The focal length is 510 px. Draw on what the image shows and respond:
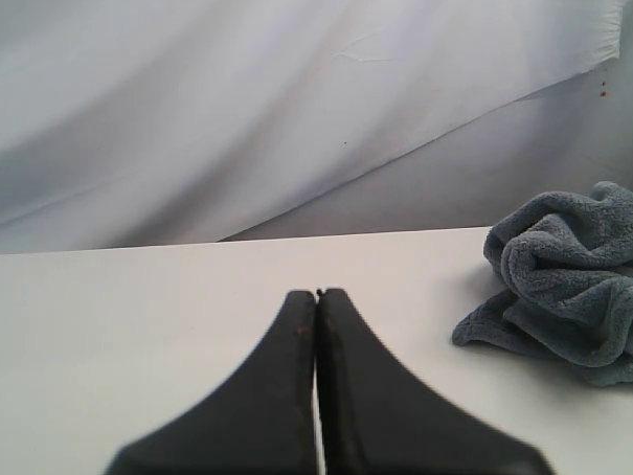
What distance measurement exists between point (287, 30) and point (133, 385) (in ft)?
1.47

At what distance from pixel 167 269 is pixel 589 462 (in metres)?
0.36

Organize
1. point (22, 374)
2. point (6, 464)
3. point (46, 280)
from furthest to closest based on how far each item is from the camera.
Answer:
point (46, 280) → point (22, 374) → point (6, 464)

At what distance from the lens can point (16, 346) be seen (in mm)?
402

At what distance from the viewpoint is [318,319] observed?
0.10m

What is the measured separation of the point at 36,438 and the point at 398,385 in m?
0.32

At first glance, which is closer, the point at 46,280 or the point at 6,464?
the point at 6,464

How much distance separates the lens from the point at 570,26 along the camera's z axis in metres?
0.67

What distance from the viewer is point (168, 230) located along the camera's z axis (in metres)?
0.72

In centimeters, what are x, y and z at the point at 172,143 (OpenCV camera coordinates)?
(-18.8, -12.2, 66.4)

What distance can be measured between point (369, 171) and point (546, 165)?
0.873 ft

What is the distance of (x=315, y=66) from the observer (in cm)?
64.7

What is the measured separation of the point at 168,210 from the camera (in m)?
0.71

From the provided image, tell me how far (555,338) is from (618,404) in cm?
5.1

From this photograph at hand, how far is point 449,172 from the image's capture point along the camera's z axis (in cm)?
75.6

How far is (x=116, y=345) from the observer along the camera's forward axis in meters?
0.40

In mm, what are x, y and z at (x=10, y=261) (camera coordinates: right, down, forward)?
(-304, 23, 517)

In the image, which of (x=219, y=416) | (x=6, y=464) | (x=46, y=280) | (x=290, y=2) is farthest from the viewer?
(x=290, y=2)

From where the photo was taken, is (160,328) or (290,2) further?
(290,2)

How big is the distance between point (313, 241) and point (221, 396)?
45.4 centimetres

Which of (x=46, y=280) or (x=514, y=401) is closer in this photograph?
(x=514, y=401)

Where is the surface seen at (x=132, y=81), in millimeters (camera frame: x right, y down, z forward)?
(-221, -188, 611)

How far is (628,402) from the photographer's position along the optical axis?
0.31 meters
